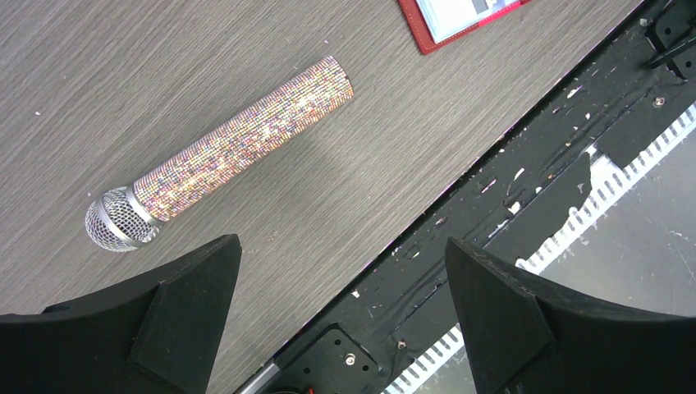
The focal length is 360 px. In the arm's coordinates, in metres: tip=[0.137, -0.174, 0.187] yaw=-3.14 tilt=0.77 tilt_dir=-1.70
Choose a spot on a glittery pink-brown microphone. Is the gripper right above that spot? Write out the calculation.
Glittery pink-brown microphone: at (126, 217)
Going straight down, the gripper lands at: (317, 197)
Offset right in the picture ≈ -0.142 m
Offset up in the picture ≈ -0.009 m
Picture right, in the arm's axes = (cos(yaw), sin(yaw)) = (cos(-3.14), sin(-3.14)) = (-1.000, -0.002)
Picture up, in the arm's axes = (-sin(yaw), cos(yaw)) = (0.002, -1.000)
Move = offset right · picture right + offset up · picture up = -0.142 · (-1.000, -0.002) + (-0.009) · (0.002, -1.000) = (0.142, 0.009) m
New position = tip + move = (0.137, -0.174) + (0.142, 0.009) = (0.279, -0.165) m
Distance to move = √(0.142² + 0.009²) = 0.142 m
Lined up (within 0.02 m)? 0.142 ≥ 0.02, so no
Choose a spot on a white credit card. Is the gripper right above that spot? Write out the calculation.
White credit card: at (451, 16)
Going straight down, the gripper lands at: (317, 197)
Offset right in the picture ≈ 0.116 m
Offset up in the picture ≈ 0.159 m
Picture right, in the arm's axes = (cos(yaw), sin(yaw)) = (cos(-3.14), sin(-3.14)) = (-1.000, -0.002)
Picture up, in the arm's axes = (-sin(yaw), cos(yaw)) = (0.002, -1.000)
Move = offset right · picture right + offset up · picture up = 0.116 · (-1.000, -0.002) + 0.159 · (0.002, -1.000) = (-0.116, -0.159) m
New position = tip + move = (0.137, -0.174) + (-0.116, -0.159) = (0.021, -0.333) m
Distance to move = √((-0.116)² + (-0.159)²) = 0.197 m
Lined up (within 0.02 m)? 0.197 ≥ 0.02, so no
